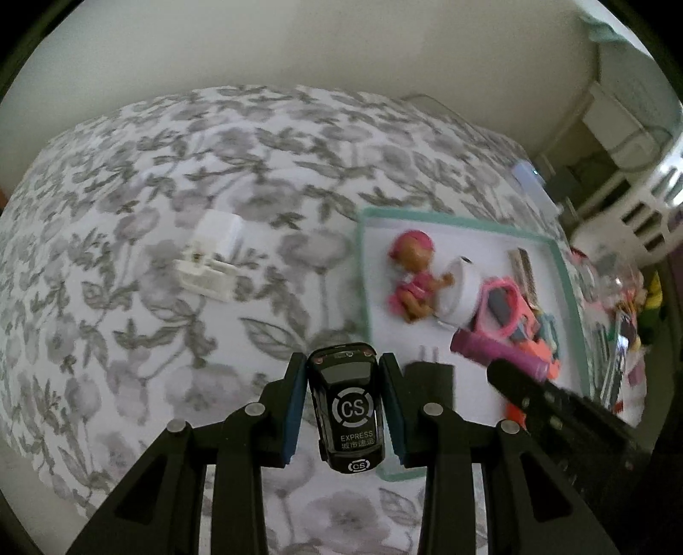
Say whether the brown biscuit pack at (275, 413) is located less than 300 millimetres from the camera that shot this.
can't see any brown biscuit pack
Where along the depth axis is the doll at (412, 276), counting from the camera? A rough figure will do.
about 212 millimetres
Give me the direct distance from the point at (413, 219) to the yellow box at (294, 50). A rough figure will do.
can't see any yellow box
At which pixel can you see the tray, and how far away, in millimetres?
(363, 265), 212 millimetres
